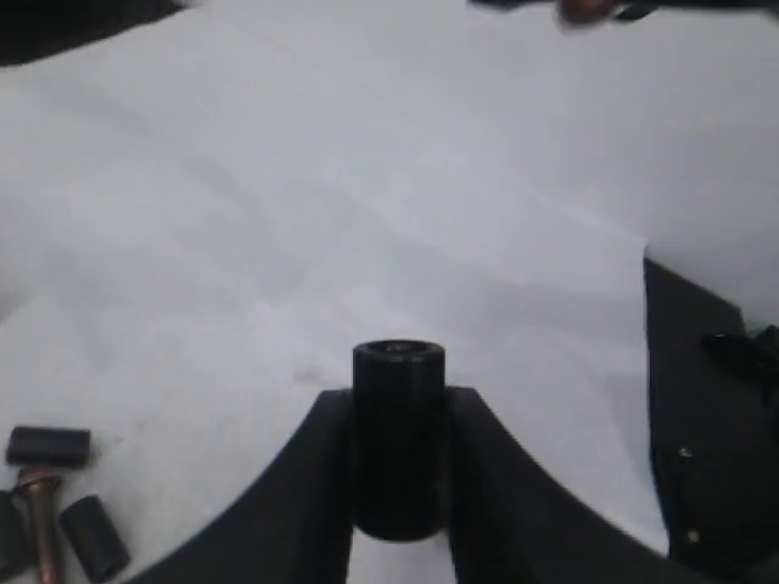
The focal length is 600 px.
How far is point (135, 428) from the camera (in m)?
0.32
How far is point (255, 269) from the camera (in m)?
0.43
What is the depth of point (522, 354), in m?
0.47
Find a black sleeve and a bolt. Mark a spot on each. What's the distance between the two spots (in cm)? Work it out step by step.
Black sleeve: at (399, 462), depth ≈ 10.4 cm
Bolt: at (43, 522), depth ≈ 26.4 cm
Offset across the image ≈ 17.2 cm
Depth offset = 26.4 − 10.4 = 16.0 cm
Total distance = √(offset across the image² + depth offset²) = √(17.2² + 16.0²) = 23.5 cm
